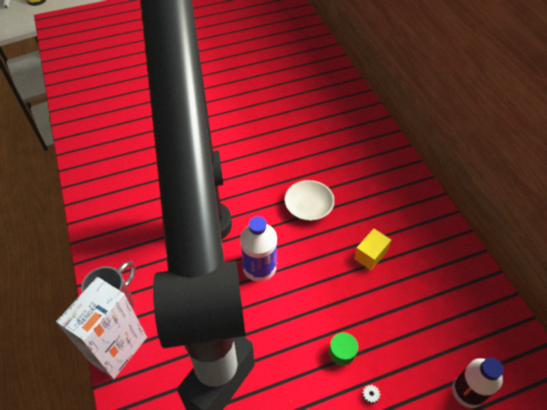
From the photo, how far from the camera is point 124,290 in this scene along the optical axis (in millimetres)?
881

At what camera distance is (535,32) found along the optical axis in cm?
81.0

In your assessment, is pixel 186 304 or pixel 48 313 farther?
pixel 48 313

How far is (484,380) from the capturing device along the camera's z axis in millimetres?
759

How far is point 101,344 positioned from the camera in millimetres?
770

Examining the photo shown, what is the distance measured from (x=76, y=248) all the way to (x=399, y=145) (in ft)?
2.41

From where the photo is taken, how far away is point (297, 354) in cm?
88.4

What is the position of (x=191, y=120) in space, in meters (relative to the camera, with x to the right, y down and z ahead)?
(-0.072, -0.074, 0.448)

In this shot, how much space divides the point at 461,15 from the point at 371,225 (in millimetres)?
436

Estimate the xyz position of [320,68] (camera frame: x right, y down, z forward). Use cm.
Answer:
(12.4, -35.7, 133.6)

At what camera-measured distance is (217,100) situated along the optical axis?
126.5cm

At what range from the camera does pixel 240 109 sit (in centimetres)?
124.5

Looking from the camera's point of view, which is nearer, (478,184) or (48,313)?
(478,184)

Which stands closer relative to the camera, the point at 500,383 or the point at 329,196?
the point at 500,383

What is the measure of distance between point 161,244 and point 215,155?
24.7 cm

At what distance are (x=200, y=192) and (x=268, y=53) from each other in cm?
102.2

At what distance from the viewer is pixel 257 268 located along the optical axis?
92.8cm
